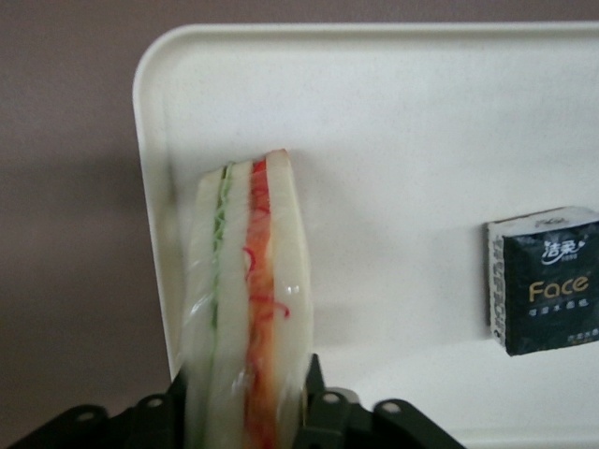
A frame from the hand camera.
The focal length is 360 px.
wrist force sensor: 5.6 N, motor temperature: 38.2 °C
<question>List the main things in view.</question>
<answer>sandwich, tray, tissue pack, black gripper</answer>
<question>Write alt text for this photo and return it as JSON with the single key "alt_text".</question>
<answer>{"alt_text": "A black gripper around a wrapped sandwich over a white tray, with a small dark tissue pack labelled Face to the right."}</answer>
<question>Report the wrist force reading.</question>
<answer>5.6 N</answer>
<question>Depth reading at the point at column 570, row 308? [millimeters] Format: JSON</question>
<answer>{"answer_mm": 189}</answer>
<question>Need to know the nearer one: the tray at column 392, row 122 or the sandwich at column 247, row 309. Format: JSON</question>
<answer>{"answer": "sandwich"}</answer>
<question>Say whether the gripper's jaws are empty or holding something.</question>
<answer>The jaws are around a wrapped sandwich.</answer>
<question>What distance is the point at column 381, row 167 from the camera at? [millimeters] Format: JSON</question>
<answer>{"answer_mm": 198}</answer>
